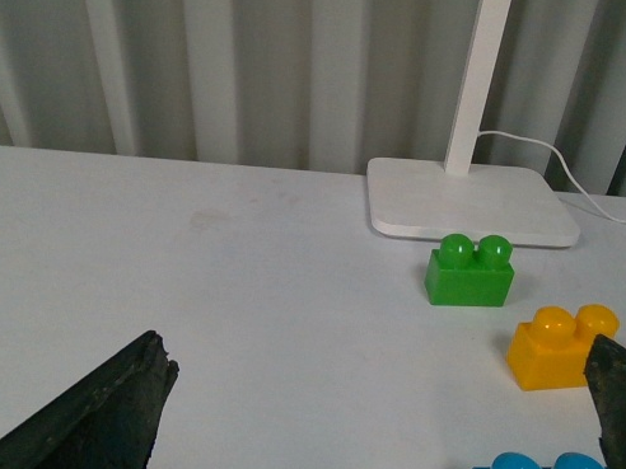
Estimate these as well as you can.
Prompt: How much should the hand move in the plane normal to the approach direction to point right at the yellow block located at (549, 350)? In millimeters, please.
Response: Right by 140 millimeters, down by 157 millimeters

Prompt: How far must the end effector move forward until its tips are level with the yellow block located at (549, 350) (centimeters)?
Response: 18.2 centimeters

